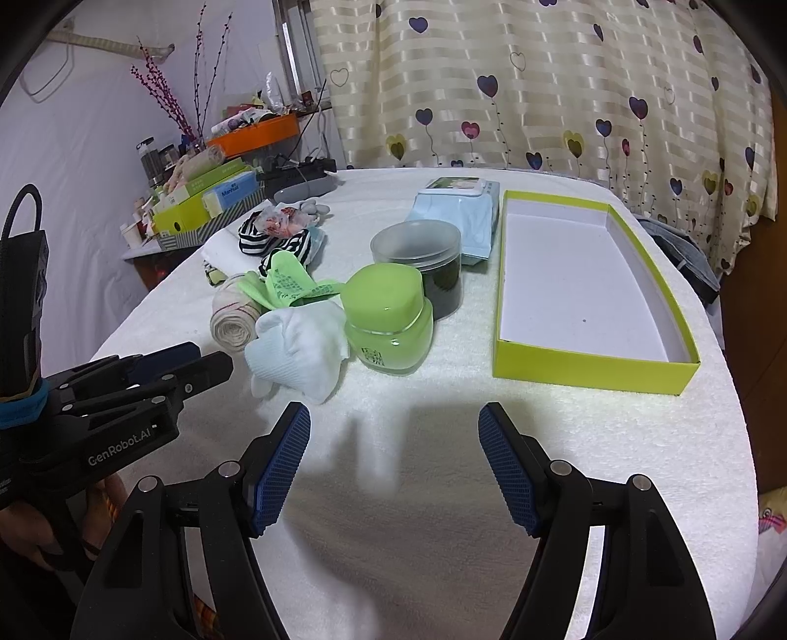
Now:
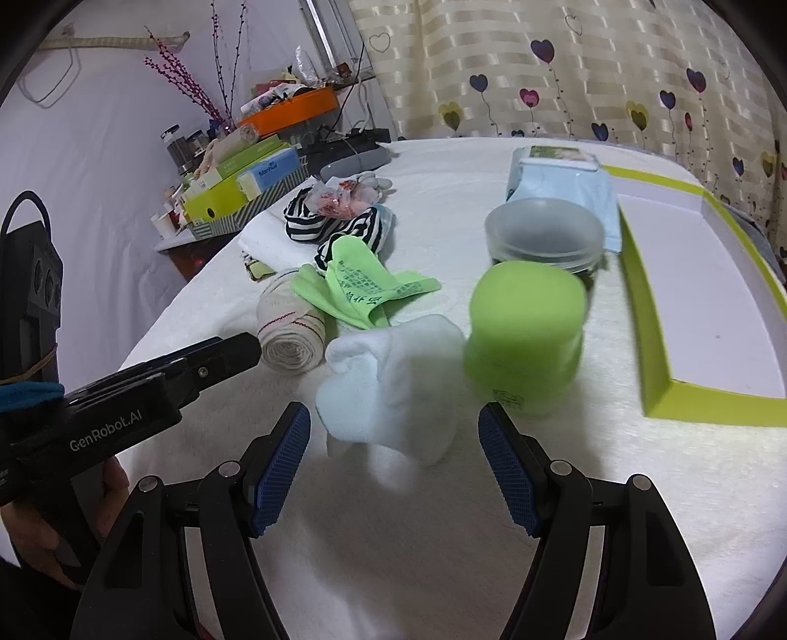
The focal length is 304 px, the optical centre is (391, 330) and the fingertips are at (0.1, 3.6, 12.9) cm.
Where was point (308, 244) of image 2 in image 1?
[255, 257]
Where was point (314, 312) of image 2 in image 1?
[253, 304]
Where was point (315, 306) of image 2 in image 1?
[255, 300]
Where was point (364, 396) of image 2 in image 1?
[274, 347]
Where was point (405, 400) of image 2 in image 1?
[299, 350]
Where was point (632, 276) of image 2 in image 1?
[500, 276]
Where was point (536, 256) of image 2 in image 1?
[401, 259]
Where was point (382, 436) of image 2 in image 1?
[285, 376]
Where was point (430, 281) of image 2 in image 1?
[339, 285]
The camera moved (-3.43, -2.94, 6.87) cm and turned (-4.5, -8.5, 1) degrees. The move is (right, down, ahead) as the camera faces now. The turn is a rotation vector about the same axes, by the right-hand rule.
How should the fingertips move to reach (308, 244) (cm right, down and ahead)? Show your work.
Same point in image 1: (255, 257)
Lens distortion: small
With the camera's turn undone = (255, 257) rotated by (4.5, 8.5, -1) degrees = (302, 238)
Disparity in x = 302 − 308 = -6 px, too small to triangulate
Depth by eye ≈ 26.3 cm
Right of the camera ≈ -7.6 cm
Down from the camera ≈ -7.8 cm
From the fingertips = (right, down, depth) − fingertips = (-7.6, -7.8, 26.3) − (0.1, 3.6, 12.9) = (-7.7, -11.4, 13.4) cm
Between the fingers? no
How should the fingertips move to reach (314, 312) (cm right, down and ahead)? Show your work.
Same point in image 1: (253, 304)
Lens distortion: too large to triangulate
Depth by eye ≈ 18.8 cm
Right of the camera = (x − centre x) × depth ÷ focal length = (314 − 391) × 18.8 ÷ 304 = -4.8 cm
Down from the camera = (y − centre y) × depth ÷ focal length = (312 − 330) × 18.8 ÷ 304 = -1.1 cm
From the fingertips = (right, down, depth) − fingertips = (-4.8, -1.1, 18.8) − (0.1, 3.6, 12.9) = (-4.9, -4.7, 5.9) cm
Between the fingers? no
